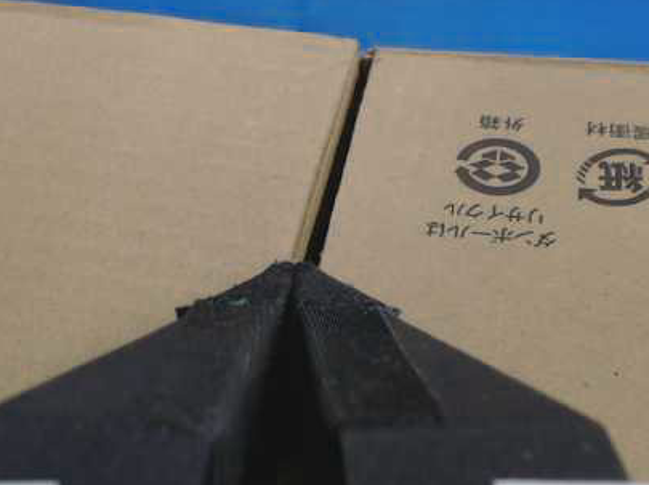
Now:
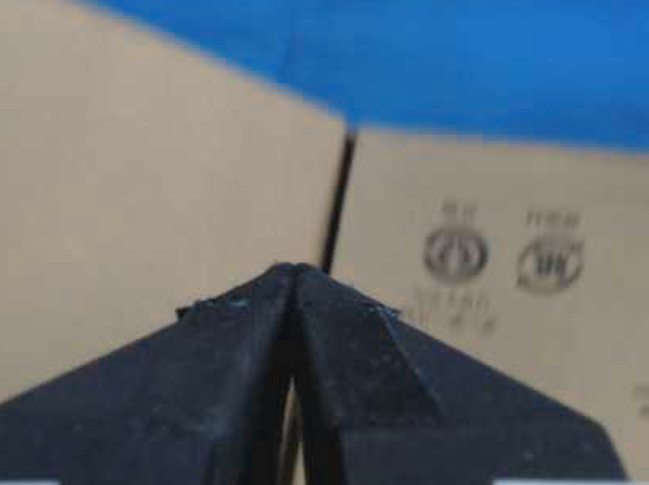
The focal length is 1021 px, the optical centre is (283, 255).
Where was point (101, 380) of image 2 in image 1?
on the gripper
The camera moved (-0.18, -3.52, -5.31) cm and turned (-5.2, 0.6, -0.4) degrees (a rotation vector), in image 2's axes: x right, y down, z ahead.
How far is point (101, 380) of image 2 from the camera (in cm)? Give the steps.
Same point in image 1: it moves with the camera, so can't triangulate
Depth by eye ≈ 9.3 cm
